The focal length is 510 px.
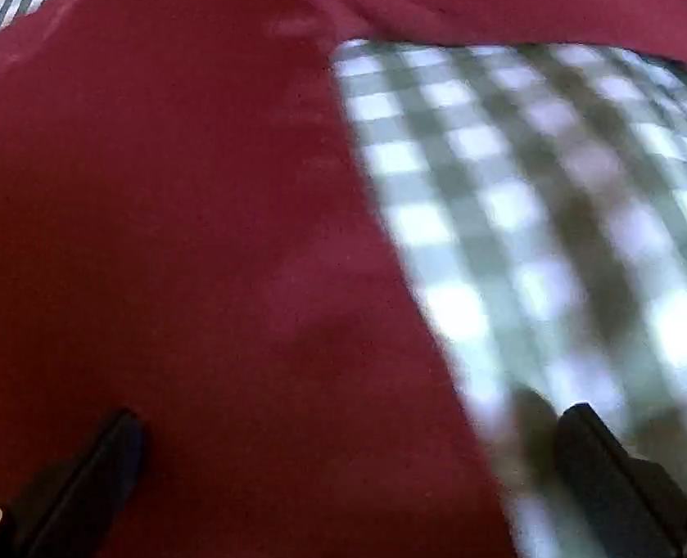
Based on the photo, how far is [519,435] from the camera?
102 millimetres

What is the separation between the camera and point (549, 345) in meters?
0.111

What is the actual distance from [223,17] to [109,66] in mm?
61

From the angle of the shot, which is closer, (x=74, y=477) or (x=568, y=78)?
(x=74, y=477)

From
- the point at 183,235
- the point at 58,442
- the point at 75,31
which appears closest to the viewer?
the point at 58,442

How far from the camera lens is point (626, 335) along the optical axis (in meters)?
0.105

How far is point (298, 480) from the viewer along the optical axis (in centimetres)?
10.0

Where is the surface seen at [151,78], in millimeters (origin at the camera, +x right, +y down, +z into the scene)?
(-83, -86, 194)

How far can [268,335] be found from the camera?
0.120 meters

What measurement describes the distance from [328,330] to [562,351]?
0.184ft

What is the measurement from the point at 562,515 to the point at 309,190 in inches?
4.25

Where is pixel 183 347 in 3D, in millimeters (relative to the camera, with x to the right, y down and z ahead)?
(-40, 17, 121)

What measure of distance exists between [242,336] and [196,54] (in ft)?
0.462

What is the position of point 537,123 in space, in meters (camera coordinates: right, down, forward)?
(0.064, -0.051, 0.151)

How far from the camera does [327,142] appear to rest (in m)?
0.153

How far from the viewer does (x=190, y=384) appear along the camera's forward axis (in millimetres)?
116

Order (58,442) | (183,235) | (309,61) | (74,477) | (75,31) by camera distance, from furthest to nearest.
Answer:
(75,31)
(309,61)
(183,235)
(58,442)
(74,477)

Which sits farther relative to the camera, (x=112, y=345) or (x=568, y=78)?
(x=568, y=78)

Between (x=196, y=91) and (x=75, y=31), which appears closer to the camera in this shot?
(x=196, y=91)

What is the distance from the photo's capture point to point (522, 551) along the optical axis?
89 millimetres

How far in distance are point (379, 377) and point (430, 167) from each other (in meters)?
0.070

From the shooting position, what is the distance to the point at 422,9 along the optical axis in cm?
19.1

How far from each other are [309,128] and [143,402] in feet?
0.320
